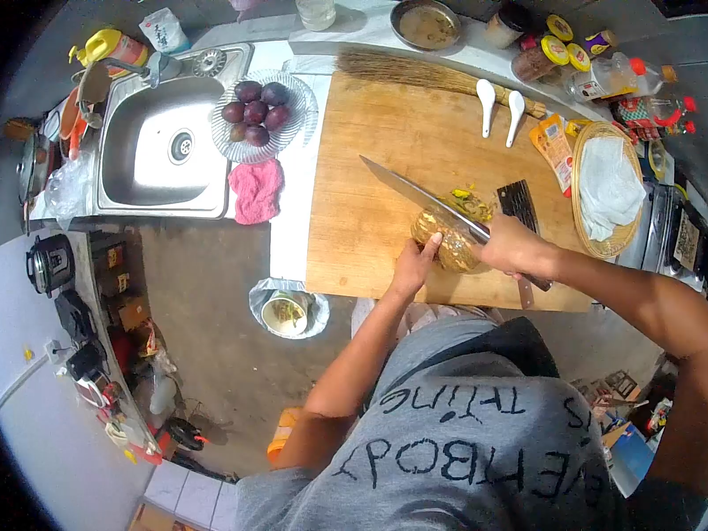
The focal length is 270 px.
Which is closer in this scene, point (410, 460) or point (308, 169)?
point (410, 460)

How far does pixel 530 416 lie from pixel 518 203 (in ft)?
1.552

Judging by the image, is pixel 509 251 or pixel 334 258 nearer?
pixel 509 251

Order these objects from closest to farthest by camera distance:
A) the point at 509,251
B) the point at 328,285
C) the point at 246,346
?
the point at 509,251 → the point at 328,285 → the point at 246,346

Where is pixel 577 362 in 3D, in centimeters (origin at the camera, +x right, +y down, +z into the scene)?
(177.9, 80.0, 154.2)

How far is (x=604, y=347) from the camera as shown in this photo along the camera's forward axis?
144.6 centimetres

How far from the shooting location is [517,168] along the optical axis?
0.473 m

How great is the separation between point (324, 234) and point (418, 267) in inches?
8.33

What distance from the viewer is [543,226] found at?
505 millimetres

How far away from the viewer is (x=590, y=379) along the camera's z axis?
5.328 ft

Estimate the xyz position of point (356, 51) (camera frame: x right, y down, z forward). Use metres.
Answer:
(-0.009, -0.401, 0.397)

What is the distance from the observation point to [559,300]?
1.805ft

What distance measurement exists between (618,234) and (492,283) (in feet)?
1.286

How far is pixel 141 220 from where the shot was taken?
1.264 metres

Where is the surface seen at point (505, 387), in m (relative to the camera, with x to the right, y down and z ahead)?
(0.116, 0.096, 0.173)

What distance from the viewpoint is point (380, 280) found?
0.541 m

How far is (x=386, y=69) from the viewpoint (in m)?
0.411

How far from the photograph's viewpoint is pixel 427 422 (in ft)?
0.554

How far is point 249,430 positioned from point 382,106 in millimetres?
2104

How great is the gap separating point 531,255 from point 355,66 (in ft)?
1.462

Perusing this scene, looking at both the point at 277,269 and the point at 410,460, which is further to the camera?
the point at 277,269

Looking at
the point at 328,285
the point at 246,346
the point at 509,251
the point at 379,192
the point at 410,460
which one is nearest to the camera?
the point at 410,460

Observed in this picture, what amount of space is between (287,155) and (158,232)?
51.53 inches
